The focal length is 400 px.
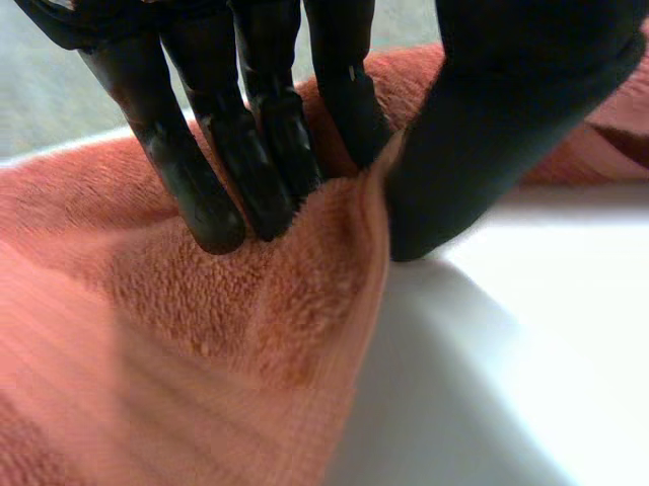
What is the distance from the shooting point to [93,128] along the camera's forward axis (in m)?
0.581

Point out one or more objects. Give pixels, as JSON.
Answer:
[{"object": "towel", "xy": [202, 345]}]

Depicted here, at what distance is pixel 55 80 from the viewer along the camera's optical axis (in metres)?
0.545

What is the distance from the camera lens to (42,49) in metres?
0.526

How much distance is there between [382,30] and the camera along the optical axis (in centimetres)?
63.6

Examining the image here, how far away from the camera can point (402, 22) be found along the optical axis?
63.8 cm

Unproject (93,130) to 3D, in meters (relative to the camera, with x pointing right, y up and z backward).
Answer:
(-0.342, 0.172, -0.583)

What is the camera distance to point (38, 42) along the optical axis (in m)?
0.522

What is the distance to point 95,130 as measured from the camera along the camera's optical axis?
0.583m

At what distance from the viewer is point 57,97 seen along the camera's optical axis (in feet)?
1.816
